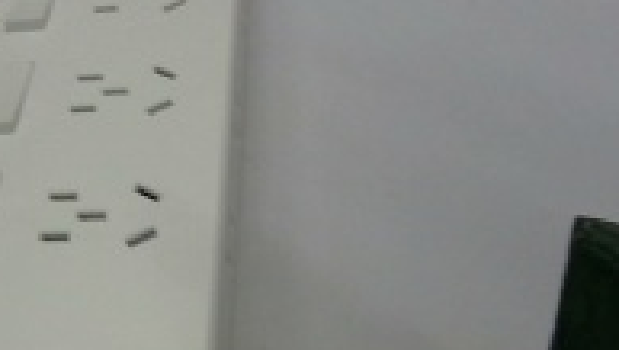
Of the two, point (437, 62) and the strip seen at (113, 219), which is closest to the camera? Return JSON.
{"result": "strip seen at (113, 219)"}
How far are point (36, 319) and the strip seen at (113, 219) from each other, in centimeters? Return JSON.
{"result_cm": 3.2}
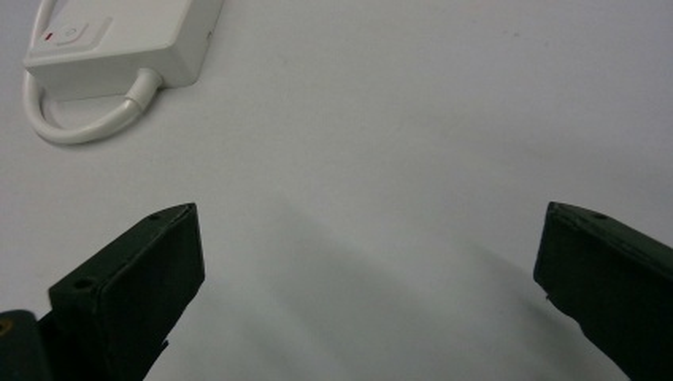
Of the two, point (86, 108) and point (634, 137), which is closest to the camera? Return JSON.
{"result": "point (634, 137)"}
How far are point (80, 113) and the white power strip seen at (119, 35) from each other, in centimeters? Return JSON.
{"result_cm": 4.9}
